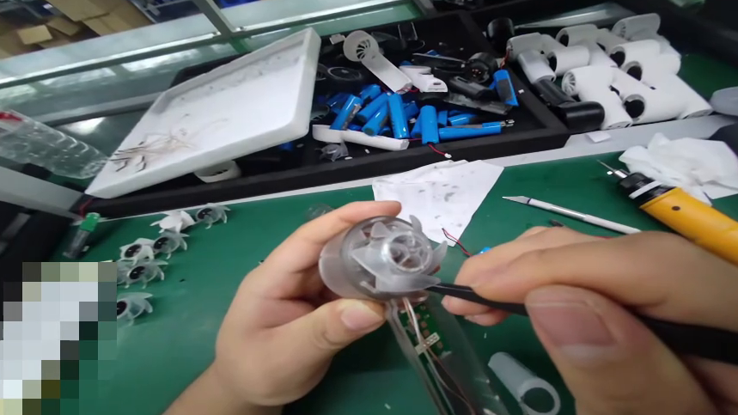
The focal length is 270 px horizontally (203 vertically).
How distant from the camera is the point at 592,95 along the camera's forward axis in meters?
0.267

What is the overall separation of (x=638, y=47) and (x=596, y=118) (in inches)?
6.65

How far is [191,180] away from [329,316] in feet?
1.022

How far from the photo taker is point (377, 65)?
330 millimetres

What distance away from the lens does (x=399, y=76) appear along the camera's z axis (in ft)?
1.040

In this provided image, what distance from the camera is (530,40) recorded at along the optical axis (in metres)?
0.340

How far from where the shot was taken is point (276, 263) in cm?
12.7

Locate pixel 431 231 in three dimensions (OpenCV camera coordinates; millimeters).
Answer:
(60, 30, 253)

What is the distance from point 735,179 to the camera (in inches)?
7.11

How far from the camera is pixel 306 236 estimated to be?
123mm

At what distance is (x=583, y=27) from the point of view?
31.5cm

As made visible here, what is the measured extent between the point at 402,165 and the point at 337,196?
87mm

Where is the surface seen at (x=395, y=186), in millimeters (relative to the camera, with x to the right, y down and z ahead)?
(30, -31, 288)

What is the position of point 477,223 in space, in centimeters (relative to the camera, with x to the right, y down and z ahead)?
(10.2, 1.9, 24.1)

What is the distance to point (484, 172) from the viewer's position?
26.6cm

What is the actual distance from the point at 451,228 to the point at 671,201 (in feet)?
0.571

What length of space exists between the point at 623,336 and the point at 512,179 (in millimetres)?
239
